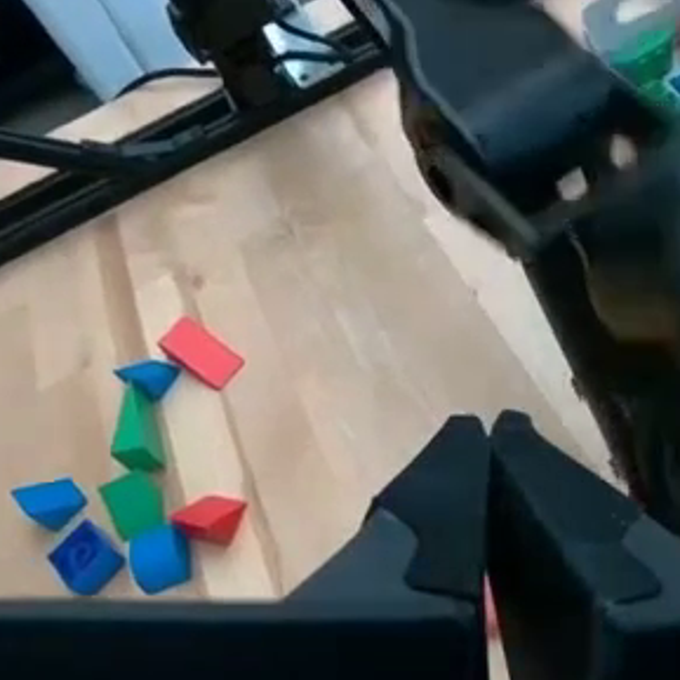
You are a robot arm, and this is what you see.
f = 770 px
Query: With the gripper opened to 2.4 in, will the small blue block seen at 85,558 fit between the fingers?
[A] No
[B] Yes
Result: [B] Yes
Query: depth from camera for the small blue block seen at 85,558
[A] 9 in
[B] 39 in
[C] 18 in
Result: [C] 18 in
